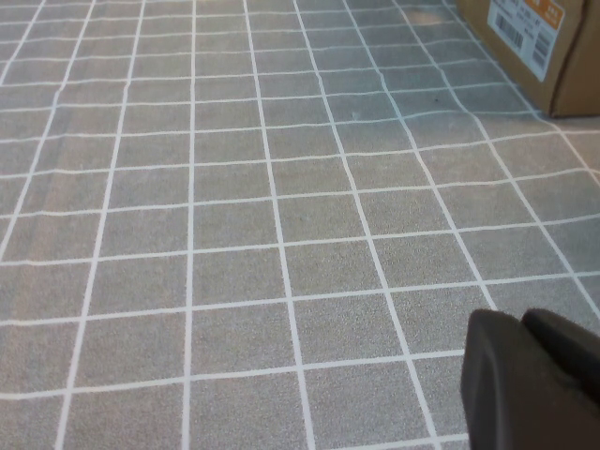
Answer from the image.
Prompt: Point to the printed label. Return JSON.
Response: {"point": [534, 38]}

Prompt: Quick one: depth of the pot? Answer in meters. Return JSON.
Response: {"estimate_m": null}

